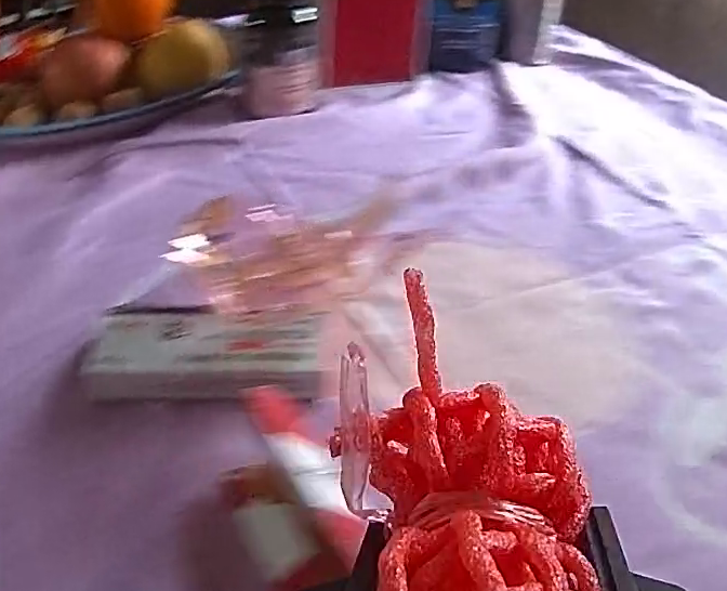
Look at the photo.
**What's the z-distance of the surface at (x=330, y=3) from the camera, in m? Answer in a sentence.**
The range from the camera to the surface at (x=330, y=3) is 0.549 m.

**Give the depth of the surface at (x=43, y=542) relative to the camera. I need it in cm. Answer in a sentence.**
Relative to the camera, the surface at (x=43, y=542) sits at a depth of 21.2 cm.

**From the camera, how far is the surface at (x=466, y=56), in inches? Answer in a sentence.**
In camera coordinates, the surface at (x=466, y=56) has a depth of 25.1 in.

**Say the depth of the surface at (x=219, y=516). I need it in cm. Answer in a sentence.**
Seen from the camera, the surface at (x=219, y=516) lies at a depth of 22.5 cm.

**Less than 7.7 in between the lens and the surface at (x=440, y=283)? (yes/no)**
no

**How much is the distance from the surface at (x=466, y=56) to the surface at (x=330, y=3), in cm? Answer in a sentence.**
The real-world distance between the surface at (x=466, y=56) and the surface at (x=330, y=3) is approximately 16.1 cm.

